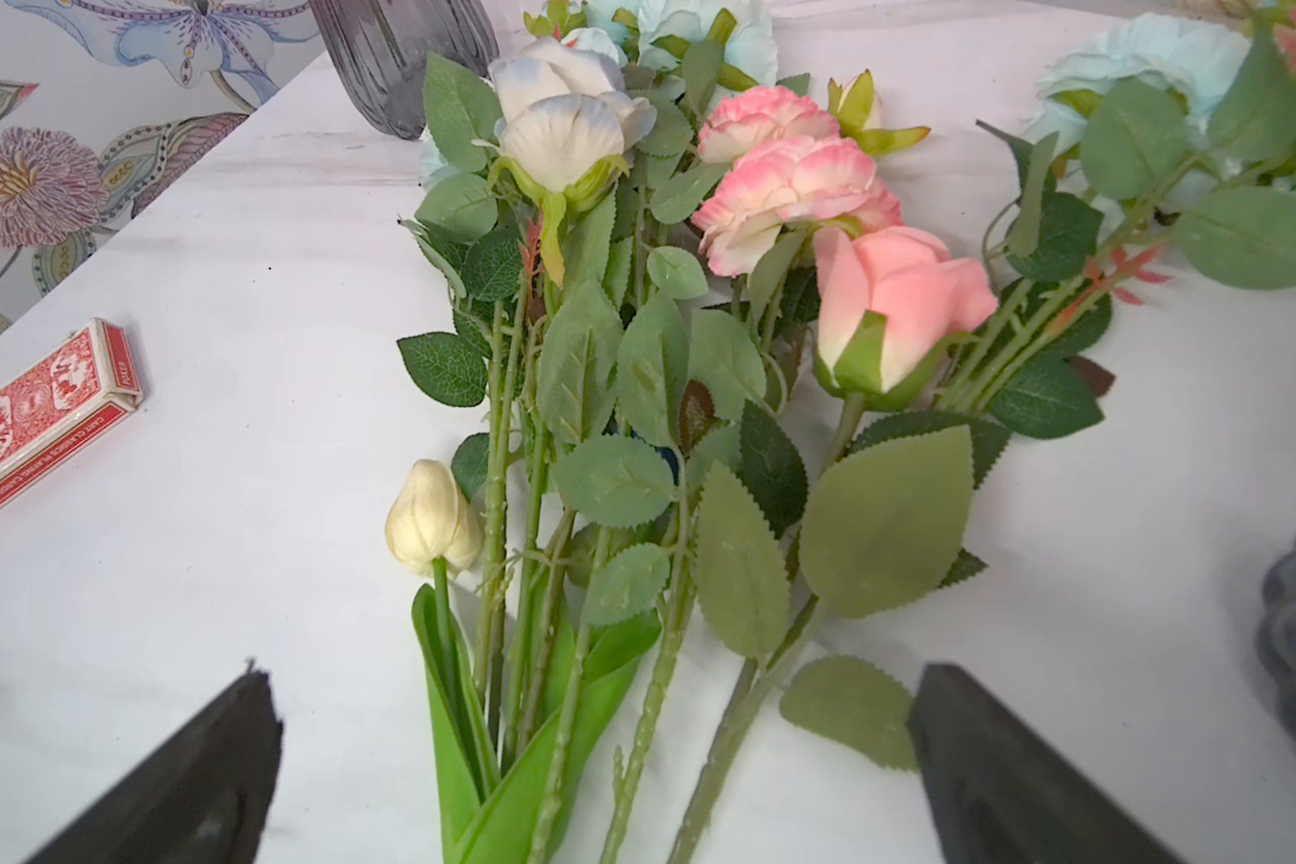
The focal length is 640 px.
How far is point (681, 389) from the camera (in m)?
0.231
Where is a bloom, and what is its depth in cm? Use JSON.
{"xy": [33, 190], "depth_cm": 47.9}
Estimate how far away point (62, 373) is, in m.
0.371
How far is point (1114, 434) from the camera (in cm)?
23.0
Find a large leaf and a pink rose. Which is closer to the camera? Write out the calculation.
Large leaf: at (892, 503), depth ≈ 21.0 cm
Pink rose: at (801, 178), depth ≈ 23.5 cm
Comparison: 21.0 < 23.5
Closer: large leaf
